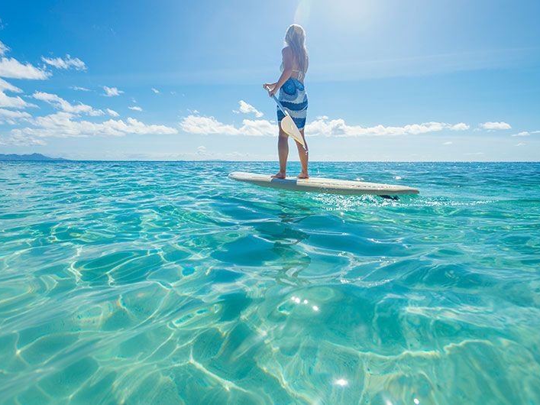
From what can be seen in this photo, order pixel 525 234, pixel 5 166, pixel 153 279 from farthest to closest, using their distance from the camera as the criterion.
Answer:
pixel 5 166 → pixel 525 234 → pixel 153 279

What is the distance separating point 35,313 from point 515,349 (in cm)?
291

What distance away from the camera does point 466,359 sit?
1.39 m

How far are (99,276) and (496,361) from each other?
9.28ft

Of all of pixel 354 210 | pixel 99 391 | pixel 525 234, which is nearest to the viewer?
pixel 99 391

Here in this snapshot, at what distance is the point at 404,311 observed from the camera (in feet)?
5.74

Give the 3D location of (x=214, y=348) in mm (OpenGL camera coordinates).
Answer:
(-315, -824, -1485)

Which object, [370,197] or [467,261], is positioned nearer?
[467,261]

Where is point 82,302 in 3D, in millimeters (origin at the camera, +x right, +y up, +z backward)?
(-1377, -730, -1898)

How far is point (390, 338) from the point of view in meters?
1.54

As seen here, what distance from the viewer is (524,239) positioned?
3115 millimetres

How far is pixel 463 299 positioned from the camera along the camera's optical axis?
1.88 m

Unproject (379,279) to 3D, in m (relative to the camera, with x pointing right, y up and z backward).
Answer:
(0.89, -0.63, -2.21)

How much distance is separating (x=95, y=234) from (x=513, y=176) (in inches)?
683

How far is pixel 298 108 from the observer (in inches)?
224

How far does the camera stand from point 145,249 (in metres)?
2.90

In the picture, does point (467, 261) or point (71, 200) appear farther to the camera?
point (71, 200)

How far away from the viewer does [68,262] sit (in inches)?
100

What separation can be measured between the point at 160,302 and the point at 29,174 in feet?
51.7

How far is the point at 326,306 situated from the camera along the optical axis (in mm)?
1805

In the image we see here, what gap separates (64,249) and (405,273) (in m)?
3.48

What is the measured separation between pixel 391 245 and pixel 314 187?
220 cm

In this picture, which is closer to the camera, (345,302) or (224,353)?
(224,353)
